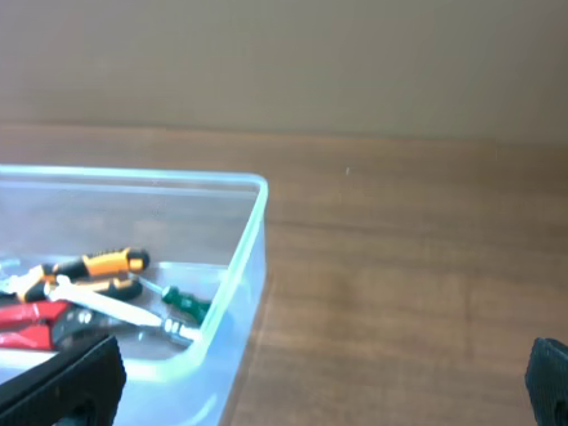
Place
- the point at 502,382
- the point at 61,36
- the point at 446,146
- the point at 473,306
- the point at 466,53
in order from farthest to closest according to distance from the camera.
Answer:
the point at 61,36 > the point at 446,146 > the point at 466,53 > the point at 473,306 > the point at 502,382

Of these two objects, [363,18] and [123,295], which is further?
[363,18]

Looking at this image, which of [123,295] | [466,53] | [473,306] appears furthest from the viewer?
[466,53]

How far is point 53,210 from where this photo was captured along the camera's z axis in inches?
15.96

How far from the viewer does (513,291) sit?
34.5 centimetres

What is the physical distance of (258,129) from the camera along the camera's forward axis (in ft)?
2.148

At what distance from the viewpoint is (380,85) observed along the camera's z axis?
0.572 metres

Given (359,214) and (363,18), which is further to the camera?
(363,18)

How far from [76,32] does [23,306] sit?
448mm

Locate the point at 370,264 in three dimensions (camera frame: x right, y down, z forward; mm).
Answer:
(82, 48, 388)

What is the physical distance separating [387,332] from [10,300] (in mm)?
320

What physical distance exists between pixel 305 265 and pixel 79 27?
507 mm

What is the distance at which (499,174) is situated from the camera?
0.503m

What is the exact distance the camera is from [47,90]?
709 mm

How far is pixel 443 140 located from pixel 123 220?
0.437 meters

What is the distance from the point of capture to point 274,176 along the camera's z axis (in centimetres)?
53.3

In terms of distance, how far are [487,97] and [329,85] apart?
0.723ft

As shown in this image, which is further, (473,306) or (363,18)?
(363,18)

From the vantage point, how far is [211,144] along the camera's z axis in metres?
0.617

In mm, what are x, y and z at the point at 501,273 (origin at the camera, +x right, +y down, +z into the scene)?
(199, 56, 363)

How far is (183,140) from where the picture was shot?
635mm

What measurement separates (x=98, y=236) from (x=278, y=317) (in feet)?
0.637

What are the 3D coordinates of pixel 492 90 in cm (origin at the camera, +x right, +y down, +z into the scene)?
(28.4, -16.6, 53.7)
